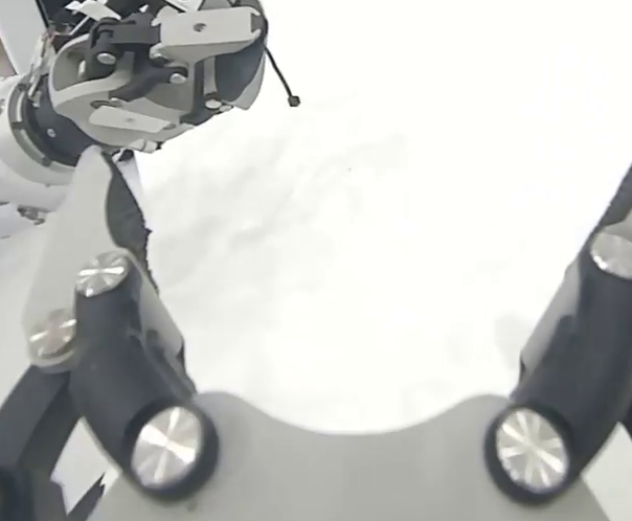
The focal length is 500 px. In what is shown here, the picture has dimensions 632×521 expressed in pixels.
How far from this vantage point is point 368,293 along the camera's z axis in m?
0.33

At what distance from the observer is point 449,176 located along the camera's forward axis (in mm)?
312

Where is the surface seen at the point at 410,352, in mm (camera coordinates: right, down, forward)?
(59, 50, 299)

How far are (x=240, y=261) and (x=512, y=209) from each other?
8.61 inches

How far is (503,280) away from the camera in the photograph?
0.904 feet

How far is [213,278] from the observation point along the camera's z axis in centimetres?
41.3

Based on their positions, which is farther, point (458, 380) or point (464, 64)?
point (464, 64)

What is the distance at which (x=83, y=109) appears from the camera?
24.7cm

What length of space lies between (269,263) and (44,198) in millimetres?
162

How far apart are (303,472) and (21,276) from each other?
238.5 cm

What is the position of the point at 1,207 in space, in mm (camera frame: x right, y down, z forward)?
(-210, -40, 341)

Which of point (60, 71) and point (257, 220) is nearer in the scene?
point (60, 71)

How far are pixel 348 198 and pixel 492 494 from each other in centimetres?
30.7

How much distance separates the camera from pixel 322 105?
0.40m

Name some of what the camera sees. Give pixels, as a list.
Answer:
- zip tie (278, 73)

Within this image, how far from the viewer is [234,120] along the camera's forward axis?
468 mm

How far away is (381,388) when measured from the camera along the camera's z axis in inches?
11.97
